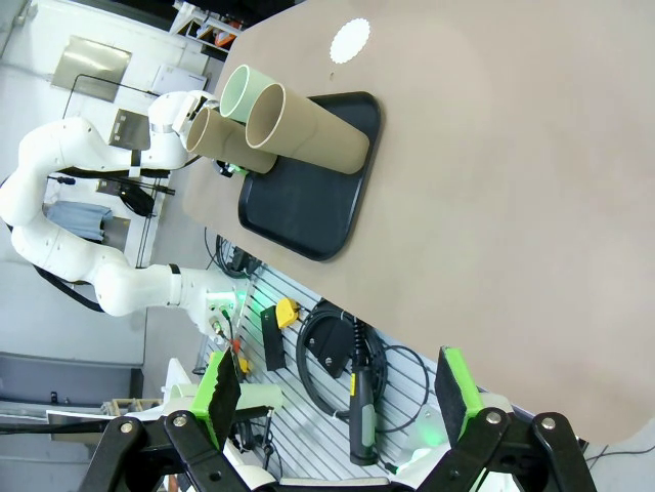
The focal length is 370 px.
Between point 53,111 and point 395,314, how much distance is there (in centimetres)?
421.9

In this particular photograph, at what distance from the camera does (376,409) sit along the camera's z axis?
612 mm

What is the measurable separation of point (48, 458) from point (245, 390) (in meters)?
4.18

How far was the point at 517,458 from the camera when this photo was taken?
8.7 cm

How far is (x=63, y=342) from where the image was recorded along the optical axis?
3687 millimetres

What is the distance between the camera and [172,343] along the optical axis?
367.9 centimetres

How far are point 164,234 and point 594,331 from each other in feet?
14.23

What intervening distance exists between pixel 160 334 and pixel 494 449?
4.56m

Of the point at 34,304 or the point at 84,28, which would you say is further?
the point at 34,304

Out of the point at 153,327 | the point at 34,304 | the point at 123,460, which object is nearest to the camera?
the point at 123,460

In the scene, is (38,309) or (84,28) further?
(38,309)

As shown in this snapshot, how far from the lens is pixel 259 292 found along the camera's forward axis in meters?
0.94

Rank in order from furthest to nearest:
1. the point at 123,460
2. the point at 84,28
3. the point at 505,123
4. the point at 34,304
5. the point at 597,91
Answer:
the point at 34,304, the point at 84,28, the point at 505,123, the point at 597,91, the point at 123,460

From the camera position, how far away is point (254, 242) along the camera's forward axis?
703 millimetres

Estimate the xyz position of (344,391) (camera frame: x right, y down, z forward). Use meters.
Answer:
(0.029, 0.261, 0.678)

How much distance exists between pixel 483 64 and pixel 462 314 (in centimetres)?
30.1

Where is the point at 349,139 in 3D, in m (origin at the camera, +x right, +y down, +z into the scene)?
(0.027, -0.154, 0.476)

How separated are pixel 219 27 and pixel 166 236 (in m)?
2.36

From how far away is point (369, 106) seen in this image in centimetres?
51.7

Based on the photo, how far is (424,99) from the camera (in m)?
0.45

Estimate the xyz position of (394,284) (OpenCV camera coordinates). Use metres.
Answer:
(0.080, 0.036, 0.449)

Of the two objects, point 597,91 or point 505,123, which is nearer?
point 597,91

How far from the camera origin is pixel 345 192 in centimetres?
53.2
